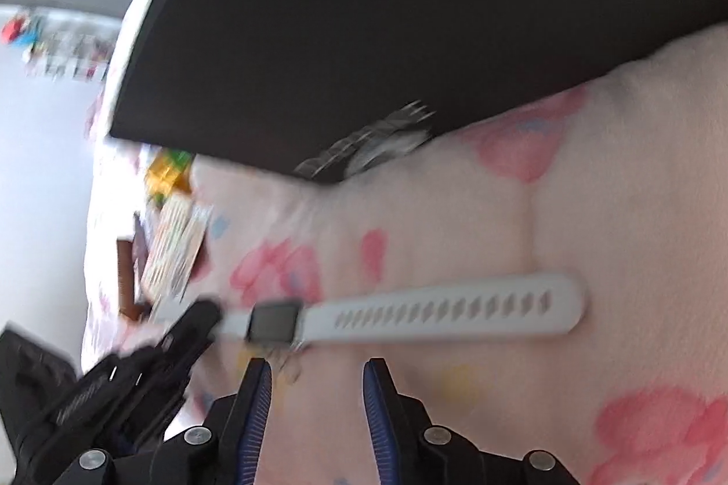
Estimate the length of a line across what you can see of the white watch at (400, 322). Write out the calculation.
True size ≈ 1.6 cm
Opposite edges: (399, 291), (401, 341)
Size in the image = √((401 − 399)² + (341 − 291)²) = 50 px
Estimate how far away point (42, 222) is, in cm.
167.1
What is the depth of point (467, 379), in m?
0.097
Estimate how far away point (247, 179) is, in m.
0.230
